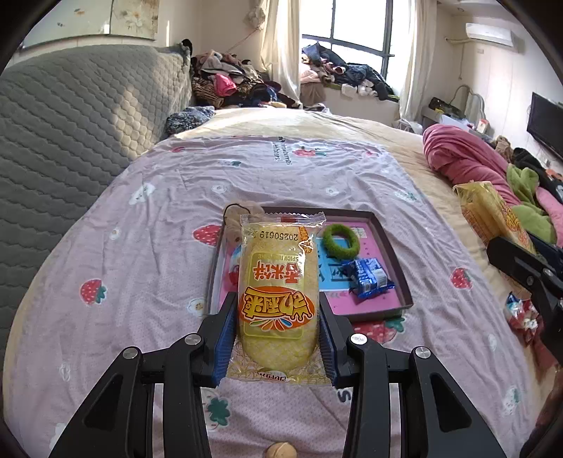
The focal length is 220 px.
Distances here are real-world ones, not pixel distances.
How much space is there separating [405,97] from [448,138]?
7.094ft

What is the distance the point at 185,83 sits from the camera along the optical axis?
43.57 inches

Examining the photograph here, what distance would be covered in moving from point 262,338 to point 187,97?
1.62 metres

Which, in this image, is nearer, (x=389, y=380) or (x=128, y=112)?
(x=389, y=380)

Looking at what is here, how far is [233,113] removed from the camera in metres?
1.20

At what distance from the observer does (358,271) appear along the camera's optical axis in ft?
1.06

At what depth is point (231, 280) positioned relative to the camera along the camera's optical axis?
30.1 centimetres

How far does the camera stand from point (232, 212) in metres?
0.37

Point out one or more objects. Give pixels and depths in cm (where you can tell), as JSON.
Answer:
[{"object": "brown plush toy", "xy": [234, 218], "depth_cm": 36.4}, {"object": "green ring", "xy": [340, 241]}, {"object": "yellow rice-cake packet", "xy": [277, 288], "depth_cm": 10.1}, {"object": "grey padded headboard", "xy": [70, 123]}, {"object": "blue snack pack", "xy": [368, 278], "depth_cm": 31.5}, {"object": "dark tray", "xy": [397, 267], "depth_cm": 33.6}]

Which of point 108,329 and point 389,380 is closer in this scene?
point 389,380

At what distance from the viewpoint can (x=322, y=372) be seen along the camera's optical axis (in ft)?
0.29

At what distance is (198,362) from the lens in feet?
0.22

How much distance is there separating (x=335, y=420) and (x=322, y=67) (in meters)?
2.99

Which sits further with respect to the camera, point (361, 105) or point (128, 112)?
point (361, 105)

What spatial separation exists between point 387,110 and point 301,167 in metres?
2.62

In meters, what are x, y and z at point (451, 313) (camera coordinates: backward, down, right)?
(-0.278, 0.128, 0.309)

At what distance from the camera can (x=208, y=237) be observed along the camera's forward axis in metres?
0.40

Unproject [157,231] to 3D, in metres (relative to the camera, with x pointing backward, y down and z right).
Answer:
(-0.396, -0.021, -0.246)
